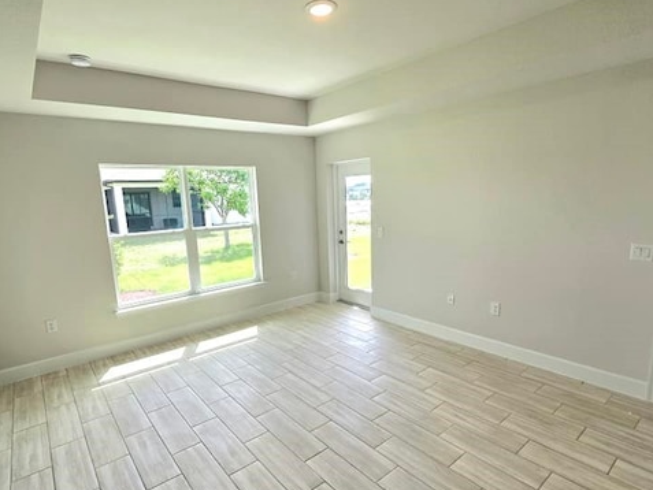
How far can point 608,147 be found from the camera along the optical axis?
291 cm

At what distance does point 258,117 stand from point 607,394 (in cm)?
409

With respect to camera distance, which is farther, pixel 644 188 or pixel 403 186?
pixel 403 186

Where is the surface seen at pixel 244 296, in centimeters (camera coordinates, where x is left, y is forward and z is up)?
(113, 482, -71)

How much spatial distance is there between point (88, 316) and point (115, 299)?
307 millimetres

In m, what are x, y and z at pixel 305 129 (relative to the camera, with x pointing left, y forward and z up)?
(0.28, 4.64, 1.43)

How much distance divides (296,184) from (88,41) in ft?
9.95

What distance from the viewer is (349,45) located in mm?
2877

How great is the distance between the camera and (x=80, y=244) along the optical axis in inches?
138

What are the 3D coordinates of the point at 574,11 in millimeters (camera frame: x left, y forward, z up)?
(-1501, 2419, 1416)

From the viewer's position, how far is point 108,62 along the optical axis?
2.89 metres

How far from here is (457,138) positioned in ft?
12.4

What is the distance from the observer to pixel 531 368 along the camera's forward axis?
3.38m

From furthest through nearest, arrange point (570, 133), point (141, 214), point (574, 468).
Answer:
point (141, 214) > point (570, 133) > point (574, 468)

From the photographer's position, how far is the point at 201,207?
4444 millimetres

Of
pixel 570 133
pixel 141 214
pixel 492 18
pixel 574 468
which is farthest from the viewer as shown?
pixel 141 214

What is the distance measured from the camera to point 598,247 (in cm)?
302

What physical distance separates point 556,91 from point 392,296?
2.61 meters

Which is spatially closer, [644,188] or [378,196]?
[644,188]

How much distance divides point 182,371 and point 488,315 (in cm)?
308

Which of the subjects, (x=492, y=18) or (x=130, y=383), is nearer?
(x=492, y=18)

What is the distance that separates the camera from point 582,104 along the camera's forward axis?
299cm

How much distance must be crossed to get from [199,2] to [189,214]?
257 cm
